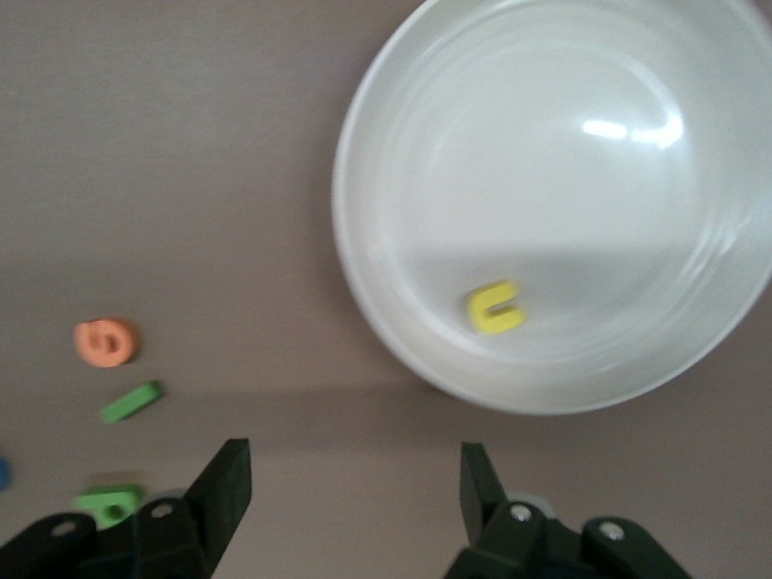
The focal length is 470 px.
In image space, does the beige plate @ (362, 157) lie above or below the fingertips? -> above
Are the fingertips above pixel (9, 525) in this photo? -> yes
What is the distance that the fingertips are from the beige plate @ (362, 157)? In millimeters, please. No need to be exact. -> about 124 mm
